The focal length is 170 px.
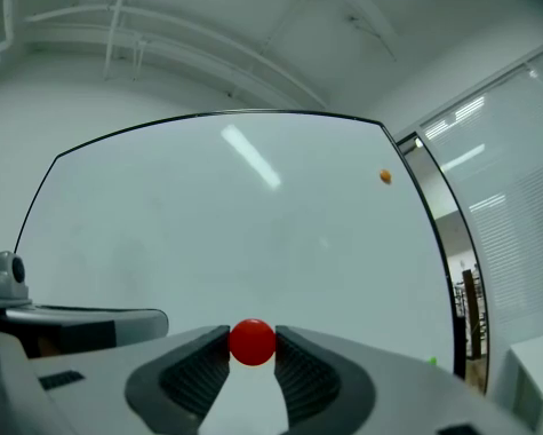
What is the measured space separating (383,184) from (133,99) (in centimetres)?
183.8

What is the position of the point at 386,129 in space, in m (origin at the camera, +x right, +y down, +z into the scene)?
(0.370, -0.285, 0.484)

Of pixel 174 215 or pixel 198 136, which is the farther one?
pixel 198 136

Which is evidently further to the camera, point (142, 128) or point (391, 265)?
point (142, 128)

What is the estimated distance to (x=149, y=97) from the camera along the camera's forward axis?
1175 mm

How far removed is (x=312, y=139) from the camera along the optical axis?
40.7 centimetres

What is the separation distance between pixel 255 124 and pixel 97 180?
426mm

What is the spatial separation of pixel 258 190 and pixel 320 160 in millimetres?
159

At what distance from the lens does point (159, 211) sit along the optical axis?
0.918 ft

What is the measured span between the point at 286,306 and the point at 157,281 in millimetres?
202

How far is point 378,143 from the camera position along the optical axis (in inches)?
17.17

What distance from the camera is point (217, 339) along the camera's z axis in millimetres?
83

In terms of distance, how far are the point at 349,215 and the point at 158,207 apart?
35.4cm

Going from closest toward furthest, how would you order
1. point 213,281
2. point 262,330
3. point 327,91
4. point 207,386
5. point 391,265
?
point 207,386, point 262,330, point 213,281, point 391,265, point 327,91

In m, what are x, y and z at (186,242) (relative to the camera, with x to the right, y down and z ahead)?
(-0.137, 0.038, 0.257)

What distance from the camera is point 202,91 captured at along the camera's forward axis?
163.1cm

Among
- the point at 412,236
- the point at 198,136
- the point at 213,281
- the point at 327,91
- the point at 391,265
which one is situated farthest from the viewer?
the point at 327,91

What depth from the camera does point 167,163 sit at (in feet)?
1.110

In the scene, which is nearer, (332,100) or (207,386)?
(207,386)

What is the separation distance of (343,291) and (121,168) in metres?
0.533

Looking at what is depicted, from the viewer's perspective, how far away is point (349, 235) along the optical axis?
28.9 centimetres

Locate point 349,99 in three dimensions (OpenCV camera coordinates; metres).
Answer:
(0.954, -1.444, 1.850)

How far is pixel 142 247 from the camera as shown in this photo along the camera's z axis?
0.243 metres
